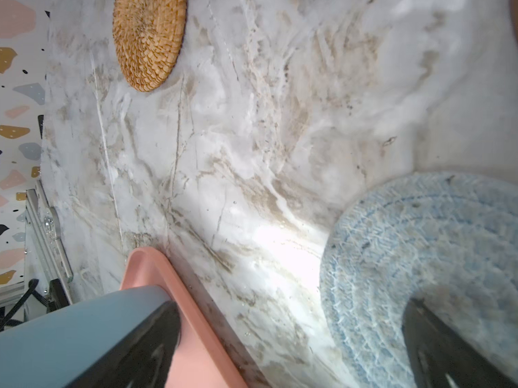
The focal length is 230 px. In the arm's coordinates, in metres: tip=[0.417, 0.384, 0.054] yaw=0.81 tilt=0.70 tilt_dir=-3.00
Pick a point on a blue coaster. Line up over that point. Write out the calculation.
Blue coaster: at (465, 244)
Spot straight below the gripper: (318, 284)
Offset right in the picture ≈ 0.059 m
Offset up in the picture ≈ 0.030 m
Picture right, in the arm's axes = (cos(yaw), sin(yaw)) = (cos(0.81), sin(0.81)) = (0.689, 0.724)
Picture up, in the arm's axes = (-sin(yaw), cos(yaw)) = (-0.724, 0.689)
Move = offset right · picture right + offset up · picture up = 0.059 · (0.689, 0.724) + 0.030 · (-0.724, 0.689) = (0.019, 0.063) m
New position = tip + move = (0.417, 0.384) + (0.019, 0.063) = (0.436, 0.447) m
Distance to move = √(0.019² + 0.063²) = 0.066 m
Lined up already (within 0.02 m)? 0.066 ≥ 0.02, so no
